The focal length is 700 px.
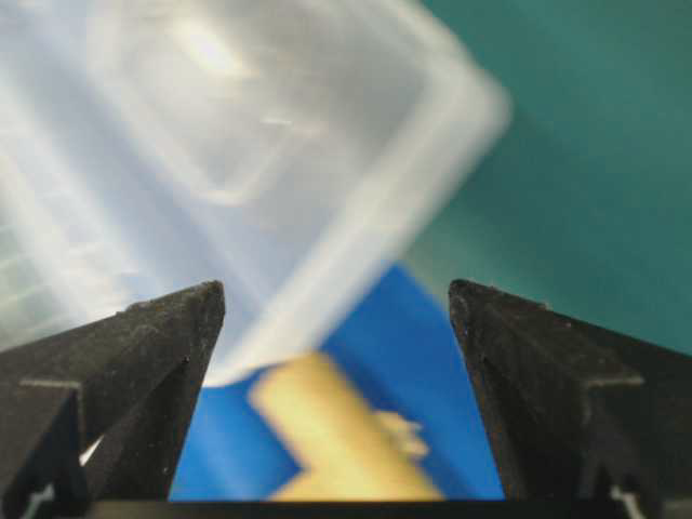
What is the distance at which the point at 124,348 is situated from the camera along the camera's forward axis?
10.5 centimetres

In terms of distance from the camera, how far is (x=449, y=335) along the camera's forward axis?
1.293 ft

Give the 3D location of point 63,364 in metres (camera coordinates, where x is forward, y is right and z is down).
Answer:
(0.097, -0.038, 0.013)

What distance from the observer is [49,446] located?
82 mm

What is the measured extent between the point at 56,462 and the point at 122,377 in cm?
2.0

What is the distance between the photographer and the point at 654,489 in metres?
0.08

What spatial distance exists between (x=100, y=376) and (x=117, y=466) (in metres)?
0.03

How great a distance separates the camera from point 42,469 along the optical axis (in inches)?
3.18

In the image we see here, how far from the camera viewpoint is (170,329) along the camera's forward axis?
121mm

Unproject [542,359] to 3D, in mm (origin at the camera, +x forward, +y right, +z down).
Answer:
(102, 29, 13)

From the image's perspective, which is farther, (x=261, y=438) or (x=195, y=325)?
(x=261, y=438)

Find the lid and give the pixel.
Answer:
(216, 142)

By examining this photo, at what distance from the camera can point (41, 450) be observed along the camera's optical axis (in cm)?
8.0

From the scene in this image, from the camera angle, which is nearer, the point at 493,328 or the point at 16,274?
the point at 493,328

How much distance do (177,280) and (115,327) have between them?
0.28 m

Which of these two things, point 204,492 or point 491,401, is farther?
point 204,492

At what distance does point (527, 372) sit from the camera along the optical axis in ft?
0.36

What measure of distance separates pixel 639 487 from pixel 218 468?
31.8cm
